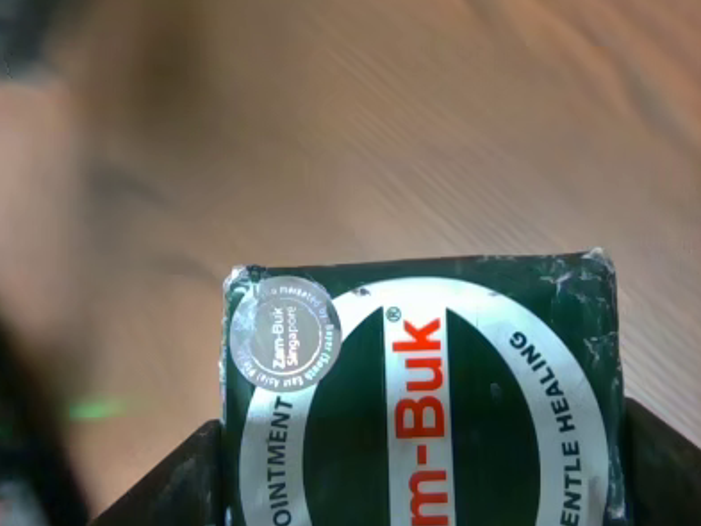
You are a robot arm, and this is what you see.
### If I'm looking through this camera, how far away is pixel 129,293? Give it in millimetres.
399 mm

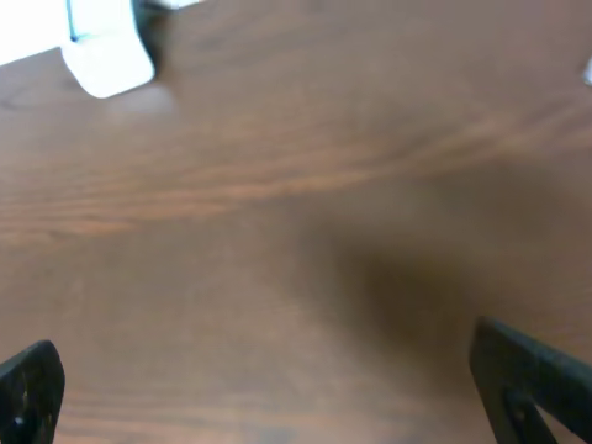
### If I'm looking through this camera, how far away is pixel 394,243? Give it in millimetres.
304 mm

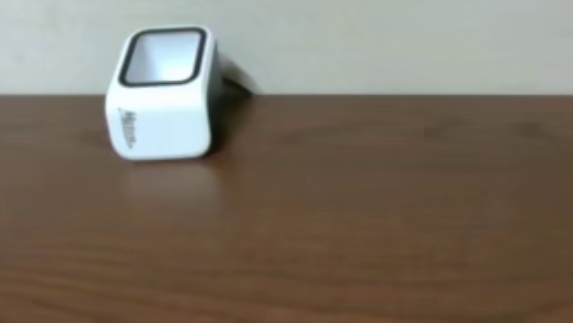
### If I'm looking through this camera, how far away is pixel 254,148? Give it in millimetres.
529 mm

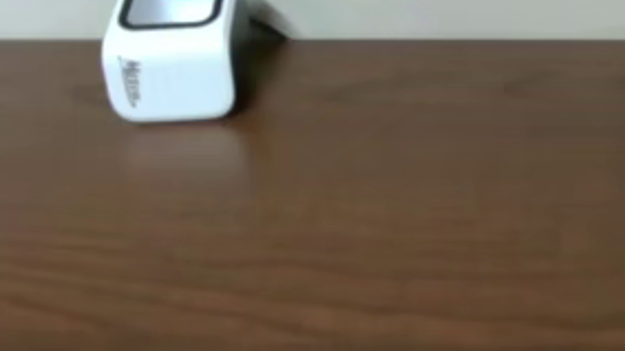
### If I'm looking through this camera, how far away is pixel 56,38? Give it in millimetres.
682 mm

